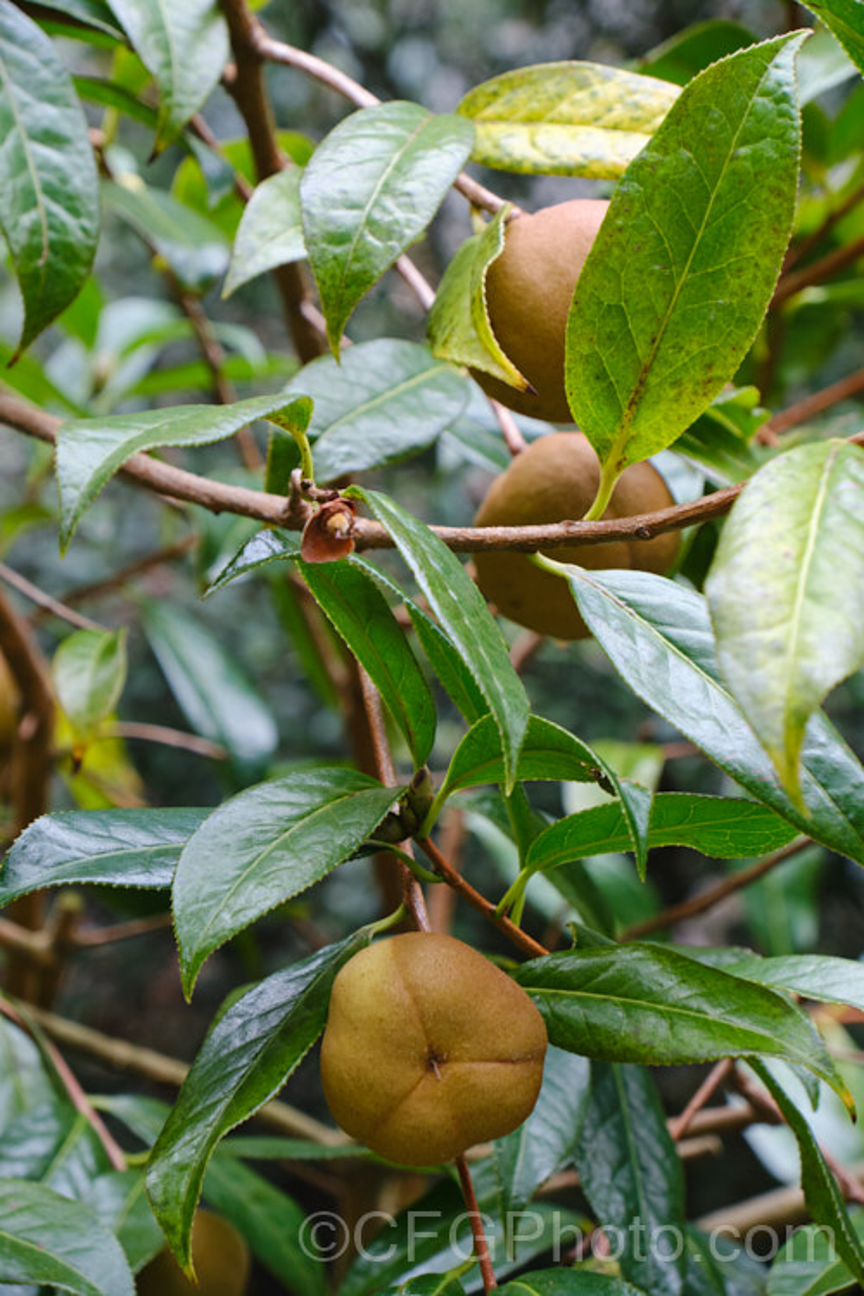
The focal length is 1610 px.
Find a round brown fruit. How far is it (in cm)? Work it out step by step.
Pixel: (429, 1049)
Opposite edges: (375, 942), (476, 1141)
Apparent span = sqrt((476 - 375)**2 + (1141 - 942)**2) = 223 px
Real span ~ 4.3 cm
Distance = focal length * real span / apparent span = 1610 * 4.3 / 223 = 31.0 cm
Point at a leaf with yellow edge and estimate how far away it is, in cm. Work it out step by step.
Pixel: (565, 118)
Opposite edges: (463, 116), (671, 106)
Apparent span = sqrt((671 - 463)**2 + (116 - 106)**2) = 208 px
Real span ~ 5.0 cm
Distance = focal length * real span / apparent span = 1610 * 5.0 / 208 = 38.7 cm
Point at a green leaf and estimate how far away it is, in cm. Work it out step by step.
Pixel: (686, 256)
Opposite edges: (603, 463), (780, 38)
Apparent span = sqrt((780 - 603)**2 + (463 - 38)**2) = 460 px
Real span ~ 9.2 cm
Distance = focal length * real span / apparent span = 1610 * 9.2 / 460 = 32.2 cm
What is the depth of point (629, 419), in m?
0.339
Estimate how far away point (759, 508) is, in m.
0.269
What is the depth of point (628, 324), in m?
0.330
